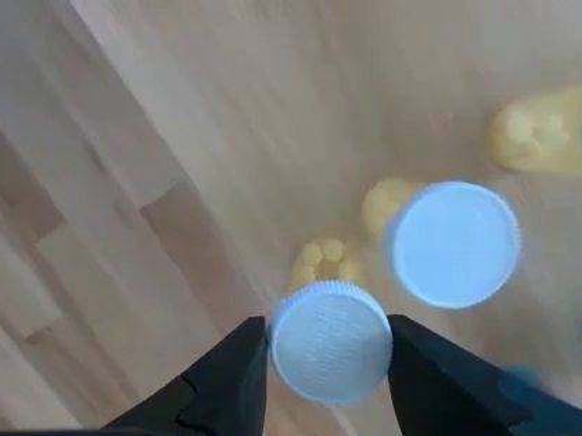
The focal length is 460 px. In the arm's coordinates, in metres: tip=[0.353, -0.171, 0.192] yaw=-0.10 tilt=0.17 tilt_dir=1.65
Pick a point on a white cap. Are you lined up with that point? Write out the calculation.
White cap: at (332, 340)
Going straight down, the gripper lands at: (334, 334)
Gap right in the picture ≈ -0.001 m
Gap up in the picture ≈ 0.004 m
Picture right, in the arm's axes = (cos(yaw), sin(yaw)) = (cos(-0.10), sin(-0.10)) = (0.995, -0.100)
Picture up, in the arm's axes = (-sin(yaw), cos(yaw)) = (0.100, 0.995)
Move = gap right * picture right + gap up * picture up = -0.001 * (0.995, -0.100) + 0.004 * (0.100, 0.995) = (-0.001, 0.004) m
Target = tip + move = (0.353, -0.171) + (-0.001, 0.004) = (0.352, -0.167) m
Length of the move = sqrt((-0.001)^2 + 0.004^2) = 0.004 m
Lined up (within 0.02 m)? 0.004 < 0.02, so yes
